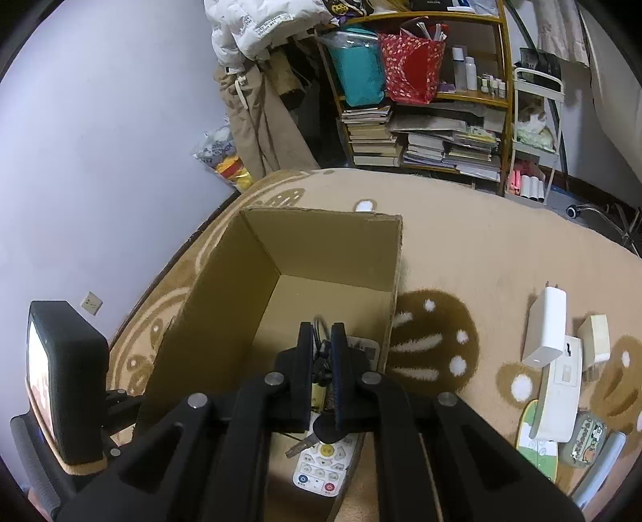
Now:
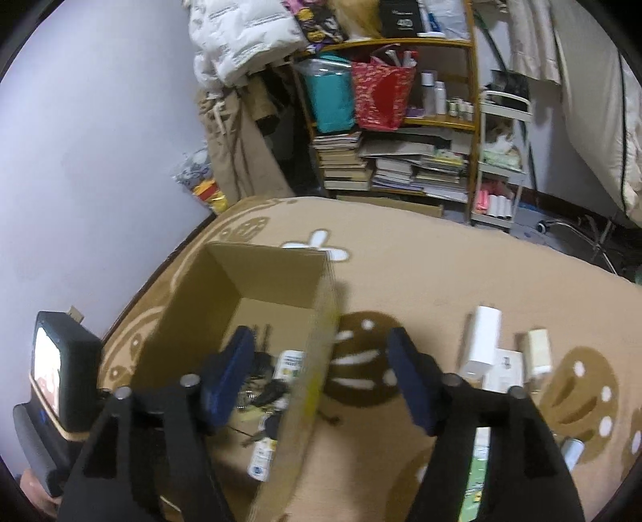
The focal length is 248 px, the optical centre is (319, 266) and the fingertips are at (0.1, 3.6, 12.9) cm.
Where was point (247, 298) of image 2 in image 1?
[287, 275]
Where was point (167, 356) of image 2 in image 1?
[191, 343]
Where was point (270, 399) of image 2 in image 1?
[326, 396]
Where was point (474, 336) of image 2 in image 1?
[545, 319]
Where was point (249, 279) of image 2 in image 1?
[293, 253]
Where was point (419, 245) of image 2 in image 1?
[473, 220]
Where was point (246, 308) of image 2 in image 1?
[285, 287]
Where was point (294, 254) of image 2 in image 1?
[357, 219]
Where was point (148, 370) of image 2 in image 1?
[170, 359]
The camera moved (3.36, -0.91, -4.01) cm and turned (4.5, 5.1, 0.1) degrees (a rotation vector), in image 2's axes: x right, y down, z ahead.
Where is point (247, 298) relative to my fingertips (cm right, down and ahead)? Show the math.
In image 1: (287, 275)
Lens distortion: too large to triangulate
Estimated depth ~ 32.4 cm
Right of the camera ~ -9.7 cm
Down from the camera ~ 4.2 cm
Offset = (right, down, depth) - fingertips = (-9.7, 4.2, 32.4) - (0.1, 3.6, 12.9) = (-9.8, 0.6, 19.5) cm
Is that point where the fingertips would close? no
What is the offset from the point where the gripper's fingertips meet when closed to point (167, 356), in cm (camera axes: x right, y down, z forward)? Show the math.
In image 1: (191, 343)
Lens distortion: too large to triangulate
Estimated depth ~ 19.9 cm
Right of the camera ~ -15.0 cm
Down from the camera ~ 8.8 cm
Offset = (right, down, depth) - fingertips = (-15.0, 8.8, 19.9) - (0.1, 3.6, 12.9) = (-15.1, 5.2, 7.0) cm
Is that point where the fingertips would close? no
